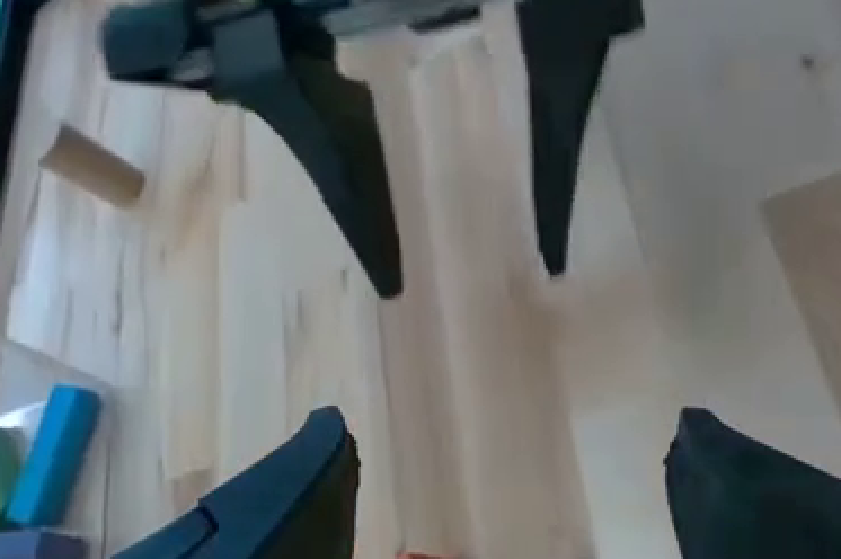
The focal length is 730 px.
Could a small leftward step, from the camera's view, help line the gripper up with the blue block at column 71, row 409?
yes

If the blue block at column 71, row 409 were pushed sideways toward the image's middle, would it go right or left?
right

